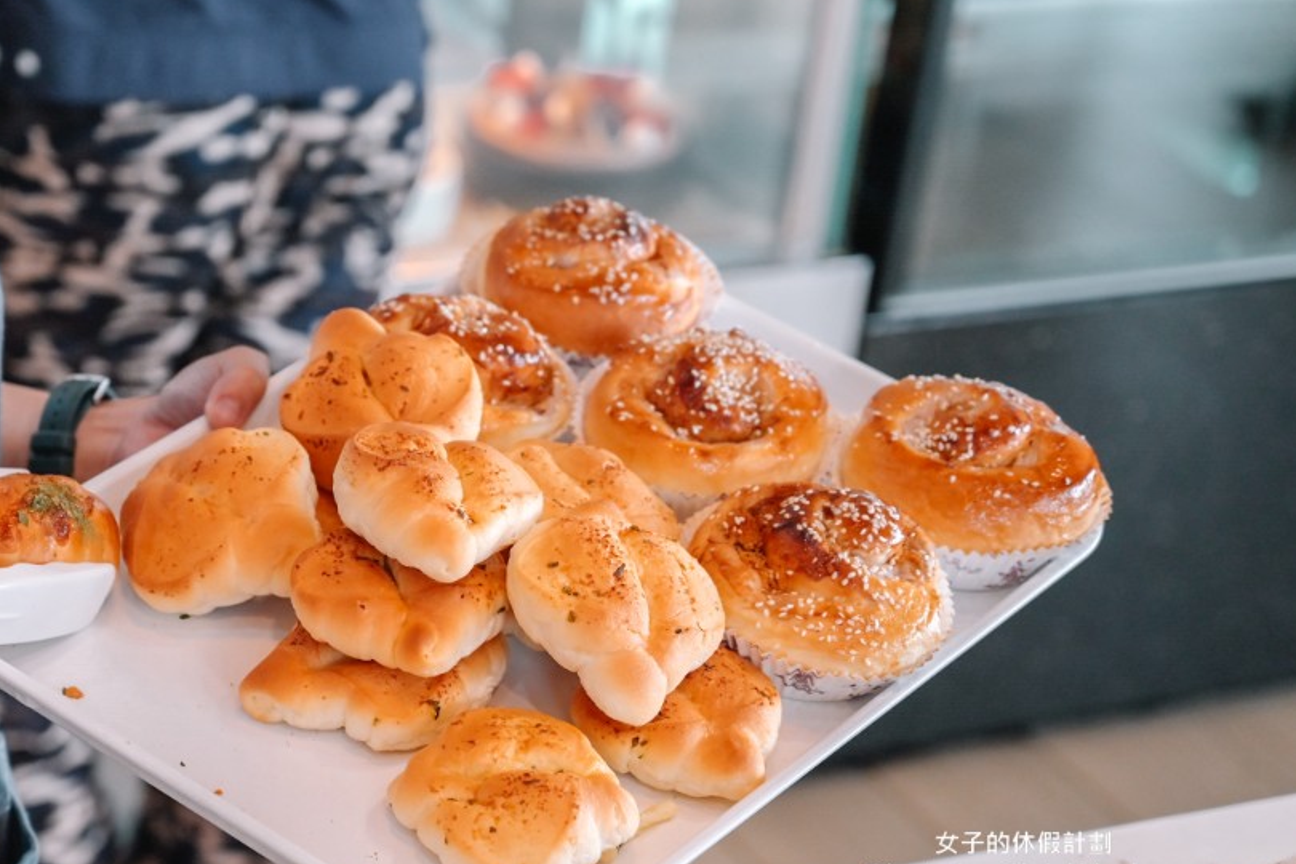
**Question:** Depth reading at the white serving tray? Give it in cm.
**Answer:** 95.1

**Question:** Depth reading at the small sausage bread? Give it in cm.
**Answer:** 97.7

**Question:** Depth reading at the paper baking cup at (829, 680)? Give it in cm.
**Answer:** 98.7

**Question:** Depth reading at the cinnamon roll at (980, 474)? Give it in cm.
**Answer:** 106.5

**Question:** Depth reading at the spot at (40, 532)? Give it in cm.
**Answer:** 98.1

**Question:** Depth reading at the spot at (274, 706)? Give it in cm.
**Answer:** 96.4

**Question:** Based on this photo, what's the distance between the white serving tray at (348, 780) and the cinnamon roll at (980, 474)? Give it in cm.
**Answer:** 31.0

